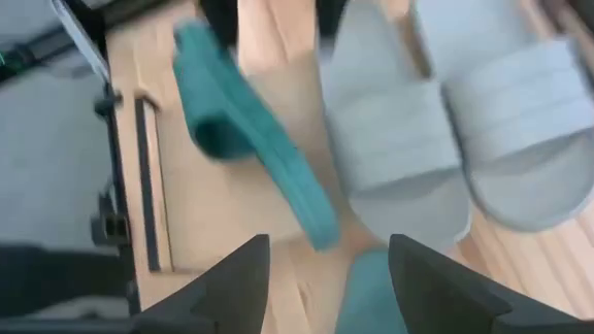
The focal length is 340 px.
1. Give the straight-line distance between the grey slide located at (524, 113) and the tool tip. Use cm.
22.1 cm
